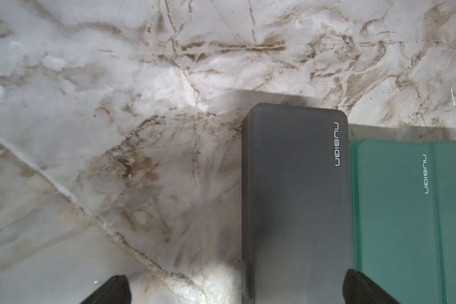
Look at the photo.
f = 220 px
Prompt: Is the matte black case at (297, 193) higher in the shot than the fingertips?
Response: Yes.

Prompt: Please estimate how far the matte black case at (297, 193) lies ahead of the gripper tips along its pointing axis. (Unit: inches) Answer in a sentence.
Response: Looking down the gripper's axis, the fingertips are behind the matte black case at (297, 193) by 1.9 inches.

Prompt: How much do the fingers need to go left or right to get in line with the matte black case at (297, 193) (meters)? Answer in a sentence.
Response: Compared with the fingertips, the matte black case at (297, 193) sits off to the side by 0.036 meters to the right.

